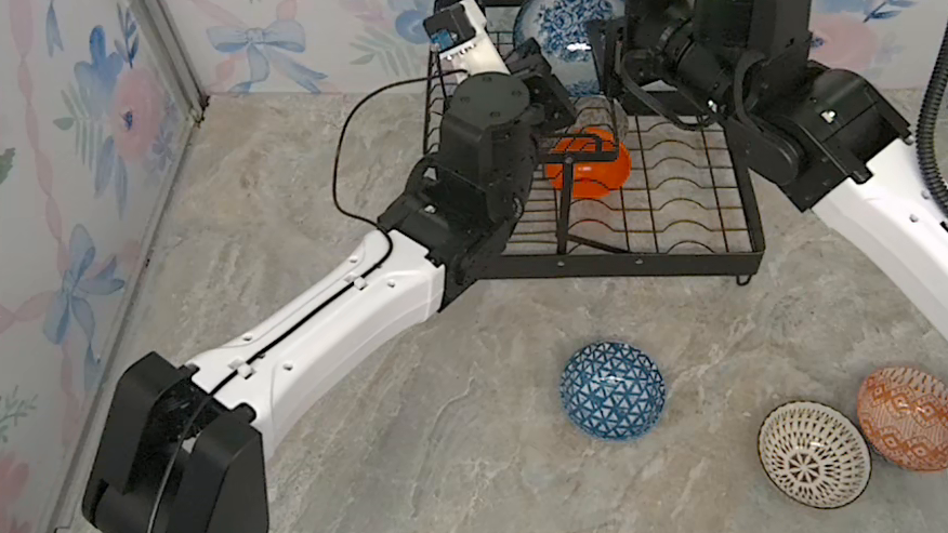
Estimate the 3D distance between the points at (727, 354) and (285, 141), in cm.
68.5
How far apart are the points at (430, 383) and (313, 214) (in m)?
0.301
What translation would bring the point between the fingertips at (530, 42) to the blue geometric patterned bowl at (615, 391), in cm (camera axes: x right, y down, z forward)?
9.6, 37.4, 14.2
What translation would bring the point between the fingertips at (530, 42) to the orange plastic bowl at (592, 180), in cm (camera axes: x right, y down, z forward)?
8.1, 13.1, 30.4
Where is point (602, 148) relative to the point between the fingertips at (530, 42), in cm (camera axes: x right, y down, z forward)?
7.3, 10.0, 5.2
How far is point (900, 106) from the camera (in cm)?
122.0
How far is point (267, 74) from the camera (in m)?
1.231
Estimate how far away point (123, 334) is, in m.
1.038
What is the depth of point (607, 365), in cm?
92.6
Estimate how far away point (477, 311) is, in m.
1.003
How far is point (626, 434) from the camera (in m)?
0.887
